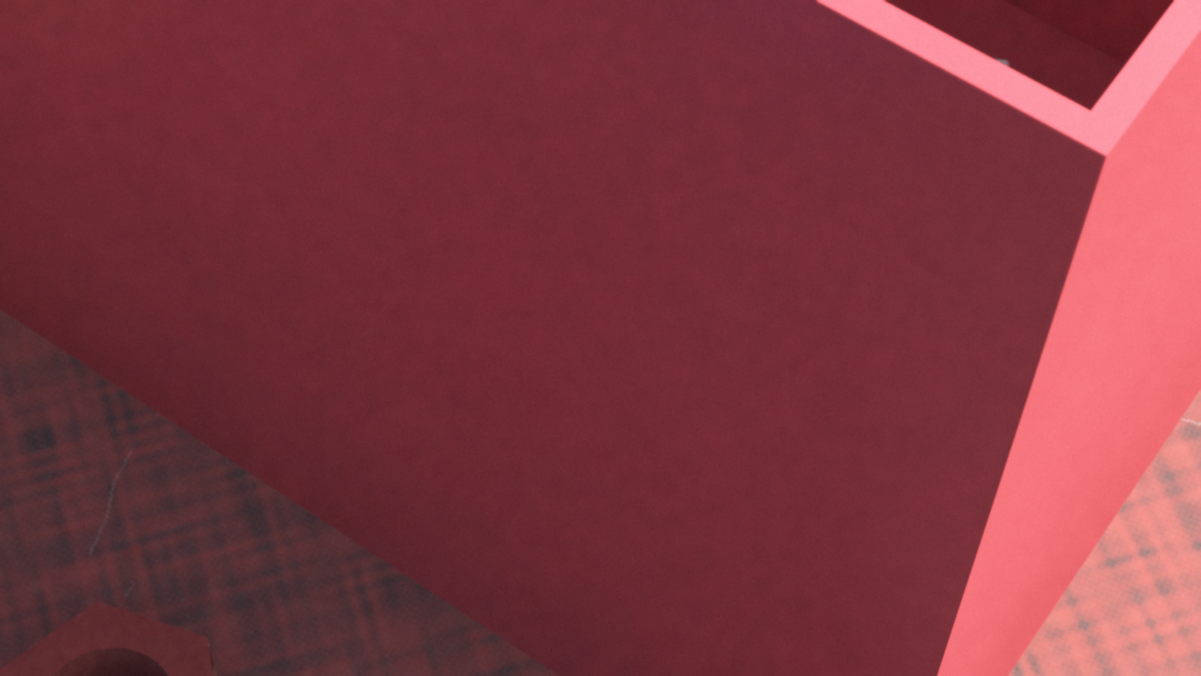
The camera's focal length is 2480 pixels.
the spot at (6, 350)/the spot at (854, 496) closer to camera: spot at (854, 496)
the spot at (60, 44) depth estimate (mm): 409
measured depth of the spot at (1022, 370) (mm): 309
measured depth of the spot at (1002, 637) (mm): 433
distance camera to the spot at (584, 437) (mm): 396
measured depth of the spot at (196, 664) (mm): 452
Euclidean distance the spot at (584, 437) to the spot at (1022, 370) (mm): 104
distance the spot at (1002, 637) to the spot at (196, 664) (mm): 145
